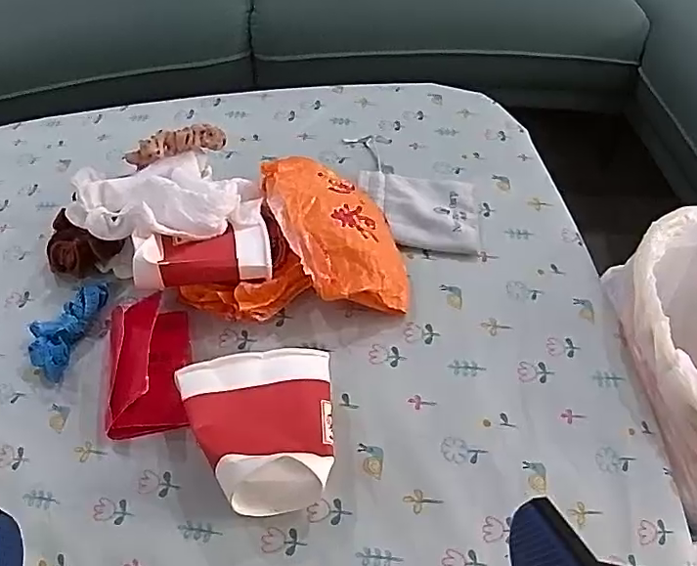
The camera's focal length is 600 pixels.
Report the depth value at the flat red packet at (142, 376). (Unit: m) 0.321 meters
Which one is closer up, the orange plastic bag at (337, 239) or the teal sofa at (259, 10)? The orange plastic bag
How far back from the lens is the blue scrap at (64, 327) in m? 0.365 meters
What distance separates point (39, 265) from the camera in m? 0.424 meters
